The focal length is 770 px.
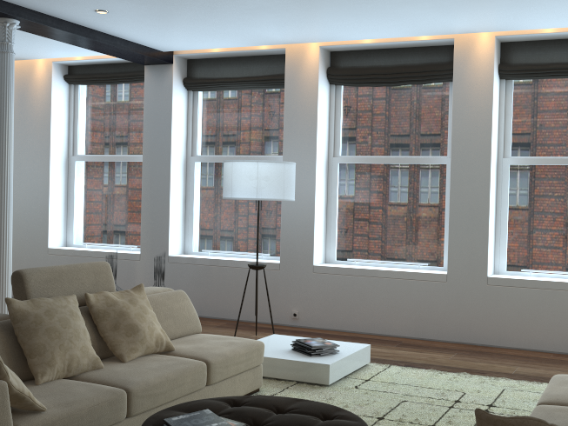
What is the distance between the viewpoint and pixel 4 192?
692cm

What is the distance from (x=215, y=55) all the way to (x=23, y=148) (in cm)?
290

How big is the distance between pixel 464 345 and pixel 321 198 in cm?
218

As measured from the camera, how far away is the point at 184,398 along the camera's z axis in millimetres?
4547

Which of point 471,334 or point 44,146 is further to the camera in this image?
point 44,146

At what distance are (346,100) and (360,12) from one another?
1.88m

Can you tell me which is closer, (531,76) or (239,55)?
(531,76)

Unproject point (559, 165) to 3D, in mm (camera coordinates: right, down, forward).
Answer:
(2688, -462, 7421)

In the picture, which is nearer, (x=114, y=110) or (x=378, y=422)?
(x=378, y=422)

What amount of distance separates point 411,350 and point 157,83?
4309mm

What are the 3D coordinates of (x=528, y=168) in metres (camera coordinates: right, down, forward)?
(2.42, -0.44, 7.55)

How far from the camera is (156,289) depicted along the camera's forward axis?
18.5 feet

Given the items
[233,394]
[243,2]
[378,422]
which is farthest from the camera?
[243,2]

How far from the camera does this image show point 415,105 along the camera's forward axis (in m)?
8.09

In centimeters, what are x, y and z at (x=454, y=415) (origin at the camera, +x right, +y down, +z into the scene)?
(110, 130, 493)

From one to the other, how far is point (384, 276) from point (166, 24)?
3.28m

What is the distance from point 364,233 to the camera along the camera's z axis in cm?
830

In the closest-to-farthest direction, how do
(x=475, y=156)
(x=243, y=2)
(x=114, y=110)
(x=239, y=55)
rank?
(x=243, y=2) < (x=475, y=156) < (x=239, y=55) < (x=114, y=110)

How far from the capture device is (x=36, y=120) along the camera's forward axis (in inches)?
388

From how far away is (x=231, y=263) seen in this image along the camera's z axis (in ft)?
28.3

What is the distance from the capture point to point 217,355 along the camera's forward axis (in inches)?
194

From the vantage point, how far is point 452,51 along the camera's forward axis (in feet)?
25.7

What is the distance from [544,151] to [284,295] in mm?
3090
